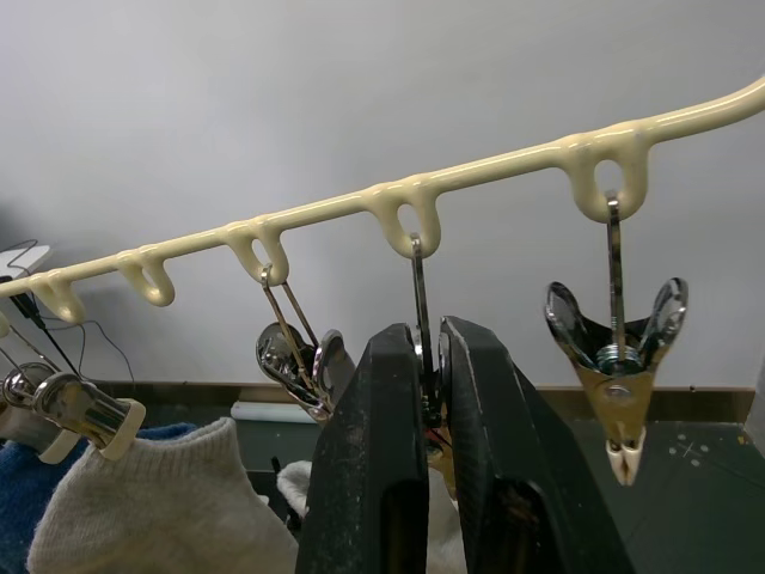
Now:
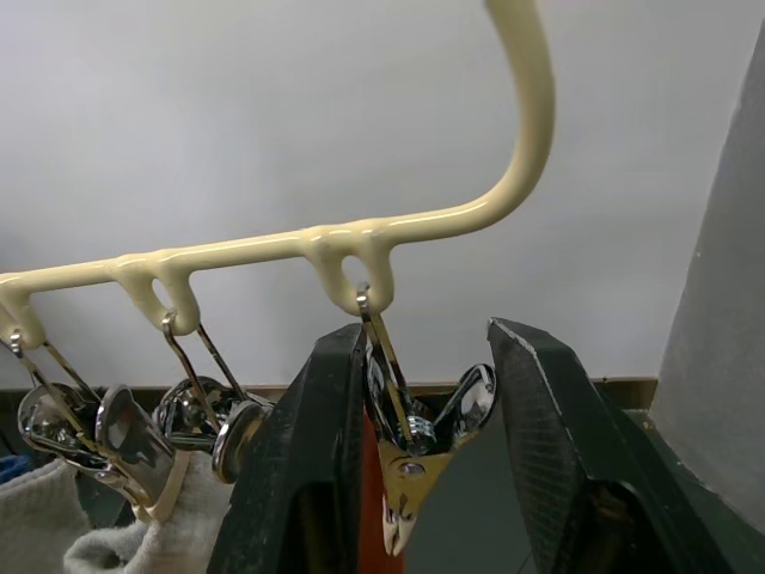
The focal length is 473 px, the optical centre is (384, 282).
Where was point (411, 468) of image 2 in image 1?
moved
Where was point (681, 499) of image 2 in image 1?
on the gripper
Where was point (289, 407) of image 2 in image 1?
on the gripper
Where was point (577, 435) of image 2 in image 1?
on the gripper
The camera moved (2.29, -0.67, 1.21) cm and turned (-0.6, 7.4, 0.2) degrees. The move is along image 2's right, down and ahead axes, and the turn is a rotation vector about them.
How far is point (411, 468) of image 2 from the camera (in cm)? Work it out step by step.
In image 1: it moved, so can't triangulate
Depth by eye ≈ 10.9 cm
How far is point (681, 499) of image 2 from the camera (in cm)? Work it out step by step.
In image 1: it moves with the camera, so can't triangulate
Depth by eye ≈ 5.9 cm
